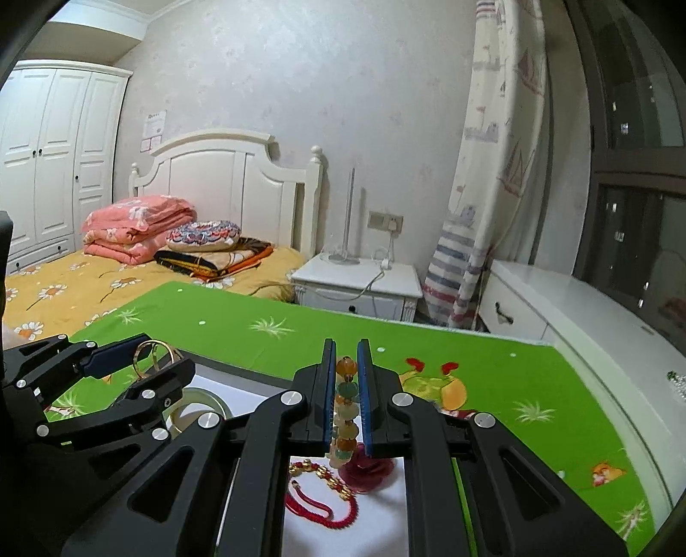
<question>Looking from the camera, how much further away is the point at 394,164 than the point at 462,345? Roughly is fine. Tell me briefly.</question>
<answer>The point at 394,164 sits 0.85 metres further back.</answer>
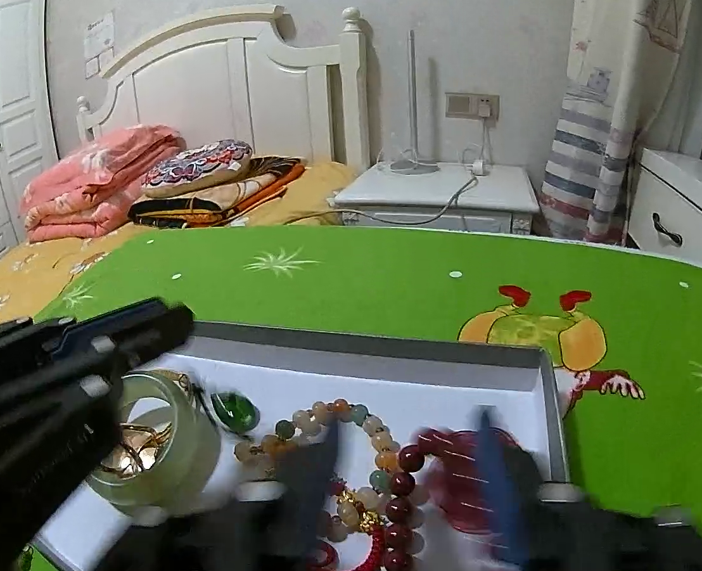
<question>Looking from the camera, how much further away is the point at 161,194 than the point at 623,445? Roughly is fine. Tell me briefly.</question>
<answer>The point at 161,194 sits 0.91 metres further back.</answer>
